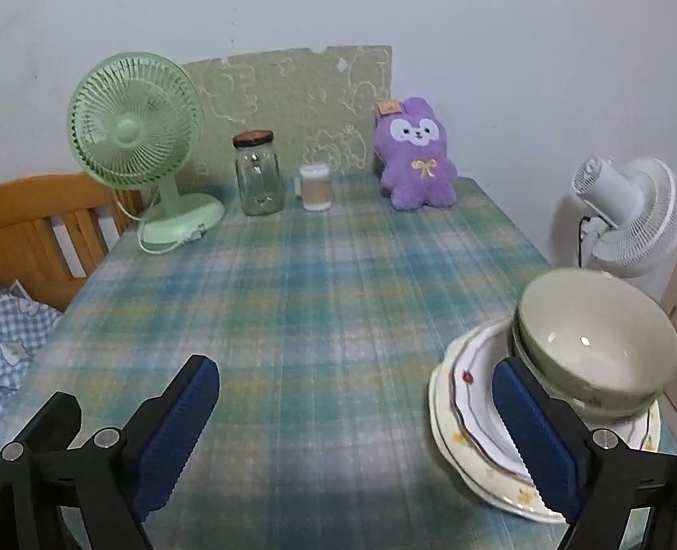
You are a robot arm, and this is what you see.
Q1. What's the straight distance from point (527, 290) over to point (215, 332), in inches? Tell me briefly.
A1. Straight line: 12.9 inches.

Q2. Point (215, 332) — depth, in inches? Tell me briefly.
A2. Approximately 16.0 inches.

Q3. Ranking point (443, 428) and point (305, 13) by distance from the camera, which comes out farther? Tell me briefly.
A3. Farther: point (305, 13)

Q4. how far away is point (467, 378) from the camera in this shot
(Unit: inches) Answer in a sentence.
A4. It's roughly 10.8 inches from the lens.

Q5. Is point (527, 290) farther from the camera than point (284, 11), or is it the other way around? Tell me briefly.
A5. Farther: point (284, 11)

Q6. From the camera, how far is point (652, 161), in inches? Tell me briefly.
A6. Approximately 22.7 inches.

